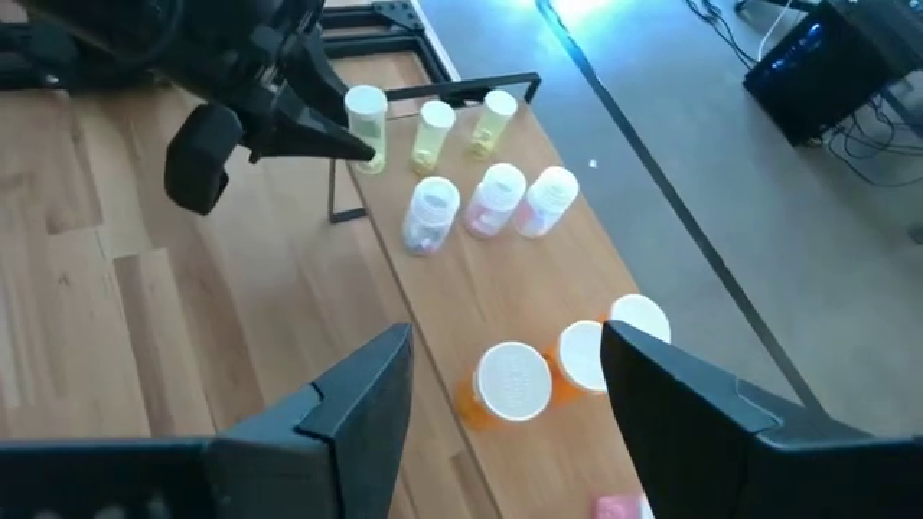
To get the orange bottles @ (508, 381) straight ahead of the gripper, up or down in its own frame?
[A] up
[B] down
[B]
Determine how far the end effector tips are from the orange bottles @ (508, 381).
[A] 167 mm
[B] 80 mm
[A]
